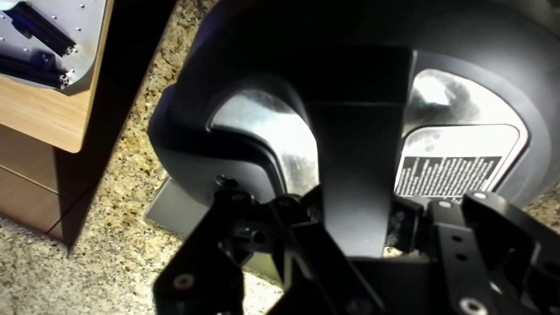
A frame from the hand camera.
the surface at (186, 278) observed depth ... 89 mm
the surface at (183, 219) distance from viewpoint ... 644 mm
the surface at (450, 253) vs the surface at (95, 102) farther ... The surface at (95, 102)
